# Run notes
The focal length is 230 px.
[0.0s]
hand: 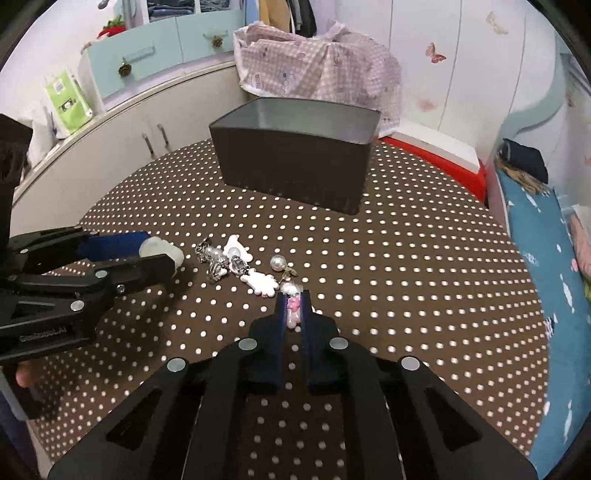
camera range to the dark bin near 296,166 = 17.8 cm
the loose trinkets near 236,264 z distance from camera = 15.8 cm
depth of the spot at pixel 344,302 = 14.5 cm
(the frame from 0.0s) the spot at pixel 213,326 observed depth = 13.8 cm
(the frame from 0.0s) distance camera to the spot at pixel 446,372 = 10.5 cm
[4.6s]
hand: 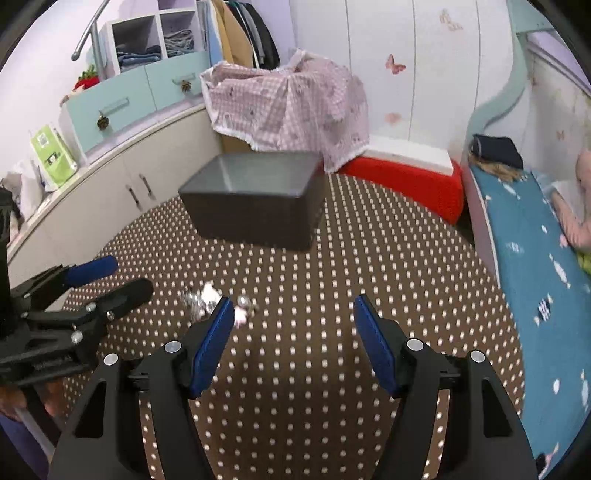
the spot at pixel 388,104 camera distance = 113.1 cm
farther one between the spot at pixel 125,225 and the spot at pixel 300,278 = The spot at pixel 125,225
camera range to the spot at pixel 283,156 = 25.0 cm
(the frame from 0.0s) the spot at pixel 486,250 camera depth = 16.0 cm
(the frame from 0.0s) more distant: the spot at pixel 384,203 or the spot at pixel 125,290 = The spot at pixel 384,203
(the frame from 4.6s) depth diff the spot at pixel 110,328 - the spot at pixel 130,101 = -43.1 cm
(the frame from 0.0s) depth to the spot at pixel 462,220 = 18.5 cm
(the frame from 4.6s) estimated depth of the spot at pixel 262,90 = 70.8 cm
